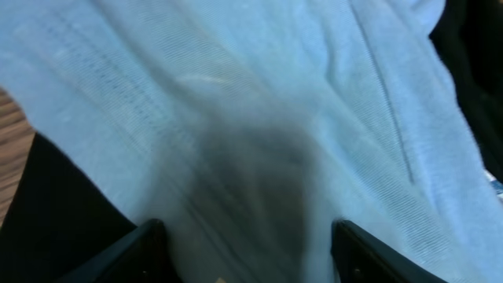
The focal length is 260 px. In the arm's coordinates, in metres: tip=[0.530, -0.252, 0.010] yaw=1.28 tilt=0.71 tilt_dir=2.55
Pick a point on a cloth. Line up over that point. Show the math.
Cloth: pixel (255, 120)
Spot straight below the gripper: (247, 233)
Gap right in the picture ≈ 0.002 m
Gap up in the picture ≈ 0.043 m
Picture right, in the arm's axes = (cos(yaw), sin(yaw)) = (cos(1.28), sin(1.28)) = (0.287, 0.958)
Picture up, in the arm's axes = (-sin(yaw), cos(yaw)) = (-0.958, 0.287)
Move = gap right × picture right + gap up × picture up = 0.002 × (0.287, 0.958) + 0.043 × (-0.958, 0.287) = (-0.041, 0.014) m
Goal = tip + move = (0.530, -0.252) + (-0.041, 0.014) = (0.489, -0.238) m
Length of the move = √((-0.041)² + 0.014²) = 0.043 m
Lined up before the move (within 0.02 m)? 0.043 ≥ 0.02, so no
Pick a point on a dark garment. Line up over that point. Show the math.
Dark garment: pixel (467, 34)
Spot straight below the gripper: (247, 233)
Gap right in the picture ≈ 0.127 m
Gap up in the picture ≈ 0.105 m
Picture right, in the arm's axes = (cos(yaw), sin(yaw)) = (cos(1.28), sin(1.28)) = (0.287, 0.958)
Picture up, in the arm's axes = (-sin(yaw), cos(yaw)) = (-0.958, 0.287)
Move = gap right × picture right + gap up × picture up = 0.127 × (0.287, 0.958) + 0.105 × (-0.958, 0.287) = (-0.064, 0.152) m
Goal = tip + move = (0.530, -0.252) + (-0.064, 0.152) = (0.466, -0.100) m
Length of the move = √((-0.064)² + 0.152²) = 0.165 m
Lined up before the move (within 0.02 m)? 0.165 ≥ 0.02, so no
